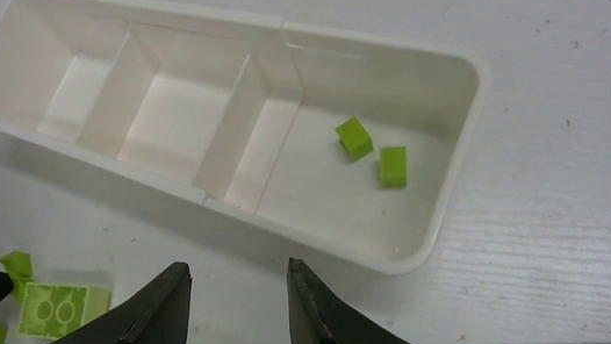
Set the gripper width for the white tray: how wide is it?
I'd put it at 0.099 metres.
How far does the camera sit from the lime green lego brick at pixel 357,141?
Looks like 0.239 metres.
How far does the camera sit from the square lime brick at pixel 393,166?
About 0.229 metres from the camera.
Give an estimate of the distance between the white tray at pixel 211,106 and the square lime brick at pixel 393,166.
Somewhere around 0.123 metres.
